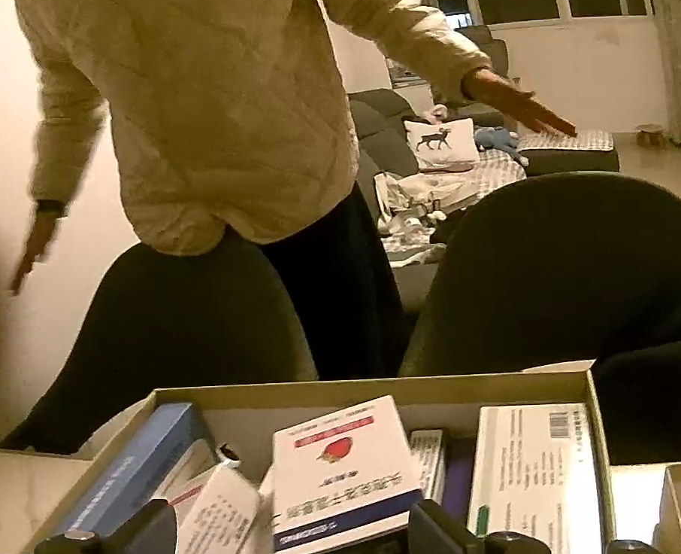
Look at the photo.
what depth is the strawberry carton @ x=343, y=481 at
8.4 inches
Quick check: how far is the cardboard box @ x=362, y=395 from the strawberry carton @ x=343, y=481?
2.8 inches
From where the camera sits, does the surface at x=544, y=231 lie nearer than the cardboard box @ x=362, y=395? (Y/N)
N
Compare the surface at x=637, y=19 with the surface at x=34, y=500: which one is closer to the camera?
the surface at x=34, y=500
